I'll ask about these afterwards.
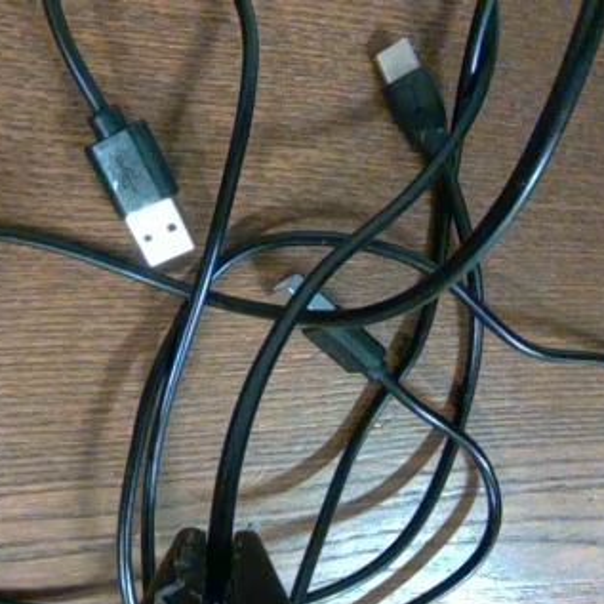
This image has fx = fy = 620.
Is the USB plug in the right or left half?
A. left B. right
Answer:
A.
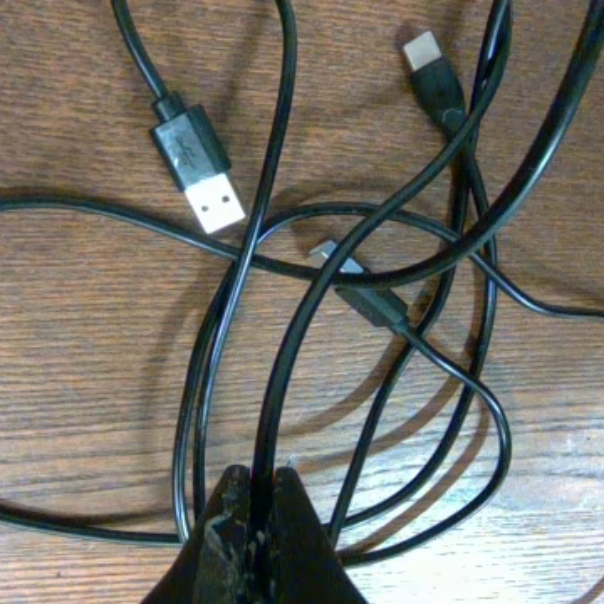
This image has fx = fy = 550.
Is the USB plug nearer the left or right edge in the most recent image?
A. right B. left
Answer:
B.
